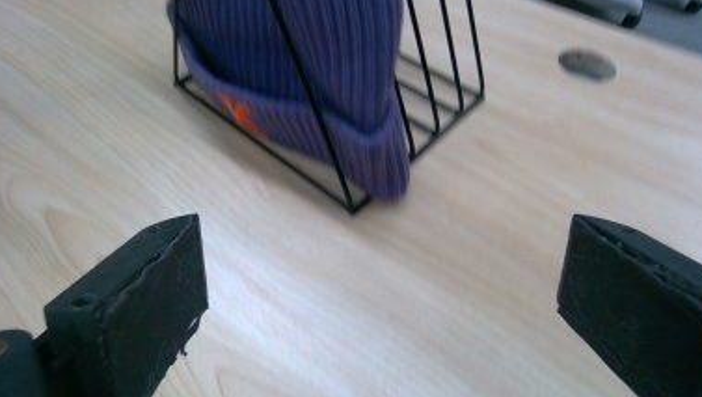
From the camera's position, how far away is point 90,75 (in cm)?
33.1

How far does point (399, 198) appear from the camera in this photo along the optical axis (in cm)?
25.5

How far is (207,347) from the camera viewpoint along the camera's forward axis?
0.646 feet

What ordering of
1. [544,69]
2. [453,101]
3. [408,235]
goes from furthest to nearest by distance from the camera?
[544,69] → [453,101] → [408,235]

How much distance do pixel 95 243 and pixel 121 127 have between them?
0.331ft

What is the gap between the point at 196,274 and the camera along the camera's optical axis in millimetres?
82

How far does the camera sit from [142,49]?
0.357 meters

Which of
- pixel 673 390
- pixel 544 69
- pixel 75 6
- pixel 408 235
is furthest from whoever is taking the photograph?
pixel 75 6

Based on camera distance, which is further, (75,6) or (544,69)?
(75,6)

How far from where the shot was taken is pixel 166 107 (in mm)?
308

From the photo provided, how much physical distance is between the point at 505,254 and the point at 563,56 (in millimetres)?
241

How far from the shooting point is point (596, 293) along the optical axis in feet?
0.253

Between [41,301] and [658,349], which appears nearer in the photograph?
[658,349]

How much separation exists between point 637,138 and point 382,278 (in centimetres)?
22.9

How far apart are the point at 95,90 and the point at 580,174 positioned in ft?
1.211

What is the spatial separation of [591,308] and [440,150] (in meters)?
0.217

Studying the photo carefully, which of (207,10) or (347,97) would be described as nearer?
(347,97)

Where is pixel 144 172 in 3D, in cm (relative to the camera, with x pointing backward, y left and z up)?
(-26.7, 13.7, 1.7)

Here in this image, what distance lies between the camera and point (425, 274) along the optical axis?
22.6 centimetres

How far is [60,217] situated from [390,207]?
0.202m

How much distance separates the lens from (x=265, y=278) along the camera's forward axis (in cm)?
22.1

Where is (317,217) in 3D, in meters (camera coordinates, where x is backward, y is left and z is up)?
(-0.248, 0.021, -0.011)

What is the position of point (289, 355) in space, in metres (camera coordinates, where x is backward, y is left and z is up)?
(-0.196, 0.030, -0.076)
